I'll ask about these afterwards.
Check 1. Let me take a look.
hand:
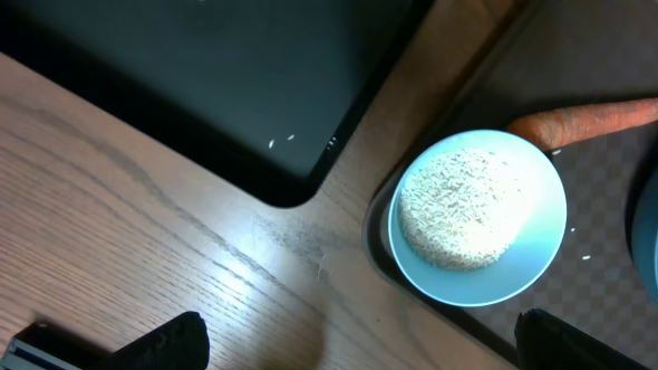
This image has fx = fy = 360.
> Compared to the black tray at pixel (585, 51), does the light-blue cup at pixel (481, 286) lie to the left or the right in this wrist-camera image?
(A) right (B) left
B
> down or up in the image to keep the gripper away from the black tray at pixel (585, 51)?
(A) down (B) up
A
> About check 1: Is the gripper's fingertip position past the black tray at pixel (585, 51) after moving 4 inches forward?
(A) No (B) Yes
A
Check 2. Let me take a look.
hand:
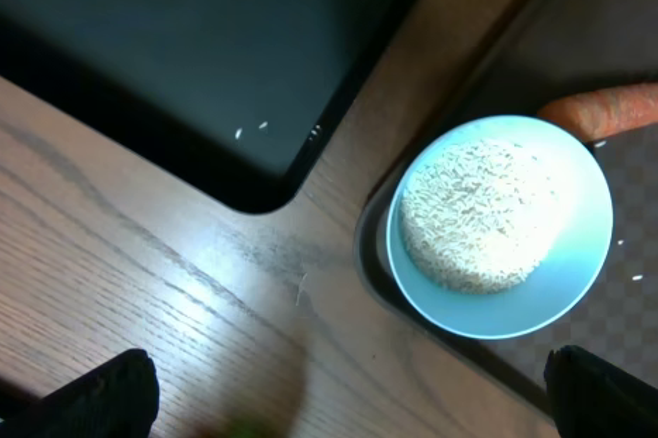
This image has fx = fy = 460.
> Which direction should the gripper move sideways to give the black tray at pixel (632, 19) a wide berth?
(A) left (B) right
A
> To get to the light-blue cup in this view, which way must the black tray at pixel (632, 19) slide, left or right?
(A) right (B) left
B
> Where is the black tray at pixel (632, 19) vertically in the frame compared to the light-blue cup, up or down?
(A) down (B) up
B
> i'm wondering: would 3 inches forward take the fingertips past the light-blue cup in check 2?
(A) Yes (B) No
B
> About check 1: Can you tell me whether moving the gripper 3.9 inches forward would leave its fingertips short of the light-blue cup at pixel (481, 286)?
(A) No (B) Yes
B
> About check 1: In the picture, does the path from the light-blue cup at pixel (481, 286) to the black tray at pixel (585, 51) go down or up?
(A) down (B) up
B
